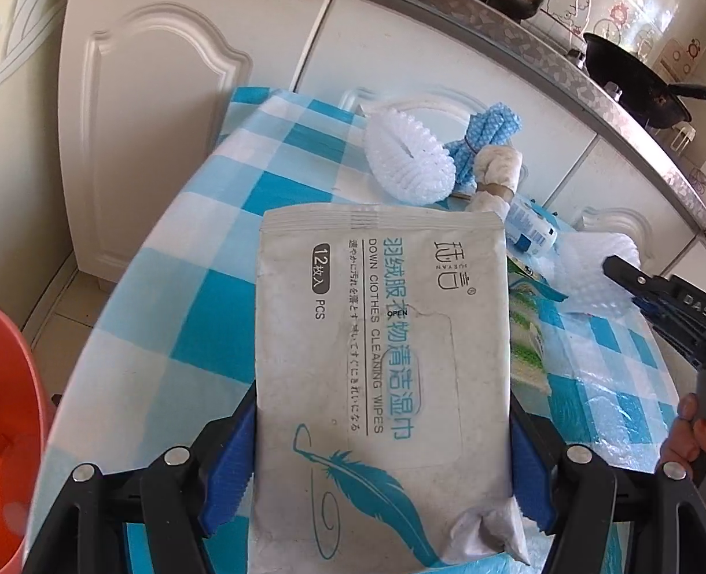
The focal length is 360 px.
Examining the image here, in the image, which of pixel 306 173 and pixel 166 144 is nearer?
pixel 306 173

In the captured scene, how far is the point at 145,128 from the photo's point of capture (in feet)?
1.37

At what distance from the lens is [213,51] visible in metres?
0.35

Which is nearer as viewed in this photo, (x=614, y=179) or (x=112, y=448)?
(x=112, y=448)

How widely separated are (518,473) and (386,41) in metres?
0.43

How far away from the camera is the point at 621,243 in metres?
0.23

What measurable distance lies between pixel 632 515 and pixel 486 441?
48 mm

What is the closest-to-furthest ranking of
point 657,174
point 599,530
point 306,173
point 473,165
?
point 599,530 → point 306,173 → point 473,165 → point 657,174

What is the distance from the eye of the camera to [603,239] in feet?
0.77

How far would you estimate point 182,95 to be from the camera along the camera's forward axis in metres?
0.39

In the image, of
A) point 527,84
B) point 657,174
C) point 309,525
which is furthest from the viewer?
point 657,174

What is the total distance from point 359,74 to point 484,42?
0.16 metres

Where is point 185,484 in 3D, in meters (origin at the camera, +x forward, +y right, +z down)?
(0.063, -0.038, 0.043)

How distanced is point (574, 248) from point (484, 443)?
22.7 cm

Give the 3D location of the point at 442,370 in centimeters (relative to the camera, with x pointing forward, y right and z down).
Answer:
(9.6, 2.5, 2.3)

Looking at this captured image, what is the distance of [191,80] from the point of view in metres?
0.38

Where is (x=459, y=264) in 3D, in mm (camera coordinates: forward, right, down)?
(107, 33, -7)

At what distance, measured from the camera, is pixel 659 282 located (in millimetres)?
172

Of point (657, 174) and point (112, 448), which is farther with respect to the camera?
point (657, 174)

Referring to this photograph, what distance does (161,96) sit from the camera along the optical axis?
0.39 m

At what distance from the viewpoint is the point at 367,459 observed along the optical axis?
90 mm

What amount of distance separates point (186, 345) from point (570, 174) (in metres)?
0.55

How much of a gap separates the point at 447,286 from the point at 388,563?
8.5 cm
